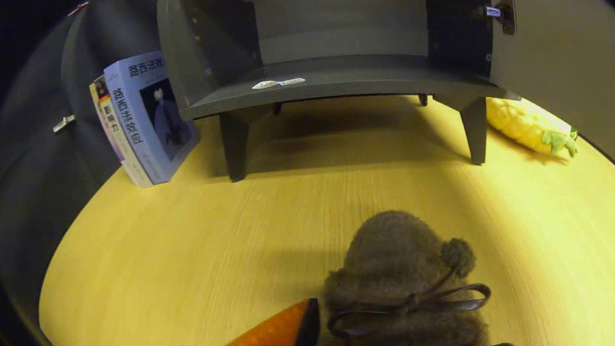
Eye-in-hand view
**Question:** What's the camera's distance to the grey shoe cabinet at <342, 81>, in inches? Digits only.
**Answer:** 8.7

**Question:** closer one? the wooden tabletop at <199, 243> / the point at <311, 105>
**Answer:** wooden tabletop at <199, 243>

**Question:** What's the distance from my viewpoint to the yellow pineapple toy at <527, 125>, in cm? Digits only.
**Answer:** 26.2

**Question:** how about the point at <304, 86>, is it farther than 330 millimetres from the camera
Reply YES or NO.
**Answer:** NO

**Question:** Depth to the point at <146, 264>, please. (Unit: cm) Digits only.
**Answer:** 22.3

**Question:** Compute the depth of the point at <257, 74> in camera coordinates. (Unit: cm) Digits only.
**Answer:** 35.3

